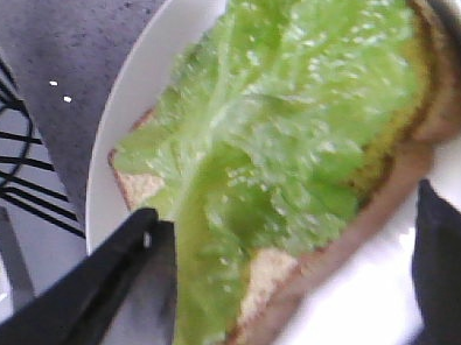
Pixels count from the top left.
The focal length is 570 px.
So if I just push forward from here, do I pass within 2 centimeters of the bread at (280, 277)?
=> No
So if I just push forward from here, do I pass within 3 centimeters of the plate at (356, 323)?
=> No
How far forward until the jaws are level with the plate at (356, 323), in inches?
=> 1.8 inches
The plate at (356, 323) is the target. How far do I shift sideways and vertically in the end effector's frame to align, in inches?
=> Right by 0.8 inches and down by 2.4 inches
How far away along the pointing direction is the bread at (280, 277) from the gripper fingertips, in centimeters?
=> 5.4 centimeters
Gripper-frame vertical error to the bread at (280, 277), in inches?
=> Down by 2.0 inches
